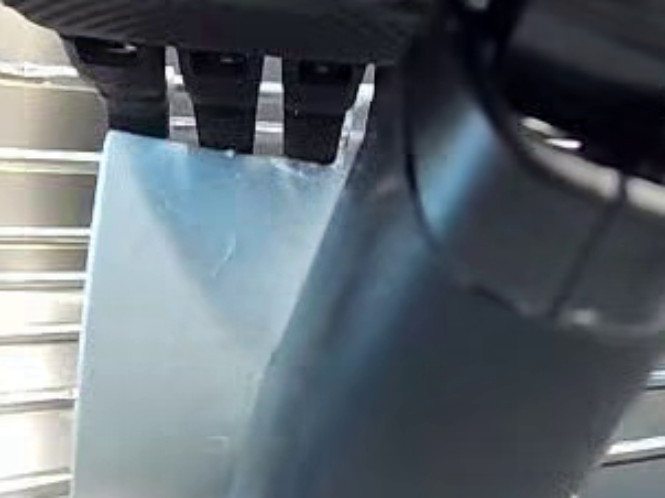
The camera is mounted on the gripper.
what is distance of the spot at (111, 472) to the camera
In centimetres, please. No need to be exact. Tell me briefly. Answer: 13 cm, roughly.
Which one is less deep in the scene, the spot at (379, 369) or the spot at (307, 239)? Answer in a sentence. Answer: It looks like the spot at (379, 369) is nearer.
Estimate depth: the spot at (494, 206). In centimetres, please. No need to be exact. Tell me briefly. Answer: Looks like 5 cm.
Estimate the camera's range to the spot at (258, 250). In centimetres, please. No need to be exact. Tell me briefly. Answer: Roughly 13 cm from the viewpoint.
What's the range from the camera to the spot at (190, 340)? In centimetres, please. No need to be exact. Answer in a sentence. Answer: I'd estimate 12 cm.
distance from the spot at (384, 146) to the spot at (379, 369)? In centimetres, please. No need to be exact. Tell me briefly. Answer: Somewhere around 2 cm.
